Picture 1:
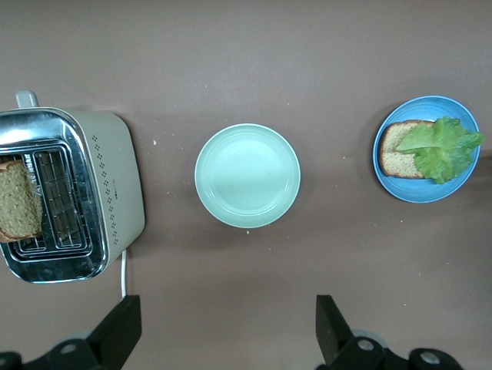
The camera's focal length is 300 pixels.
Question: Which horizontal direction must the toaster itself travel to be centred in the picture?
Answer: right

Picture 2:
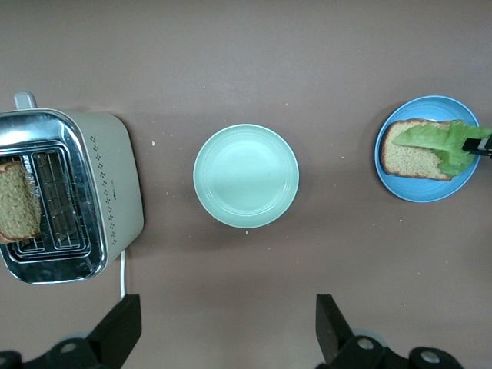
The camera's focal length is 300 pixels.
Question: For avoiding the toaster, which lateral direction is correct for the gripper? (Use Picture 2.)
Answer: right

